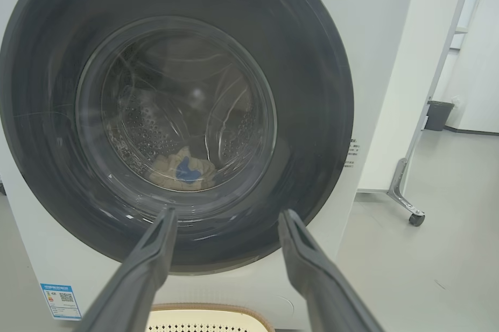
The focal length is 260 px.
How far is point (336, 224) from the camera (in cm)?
46.4
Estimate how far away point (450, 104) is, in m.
2.975
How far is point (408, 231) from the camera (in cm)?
103.8
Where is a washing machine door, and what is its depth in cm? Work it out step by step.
Position in the image: (44, 152)
Edge pixels: (5, 132), (351, 132)
Span in the image = 351 - 5 = 346 px
Physical span ~ 46.2 cm
Depth = focal length * physical span / span in the image = 260 * 46.2 / 346 = 34.7 cm
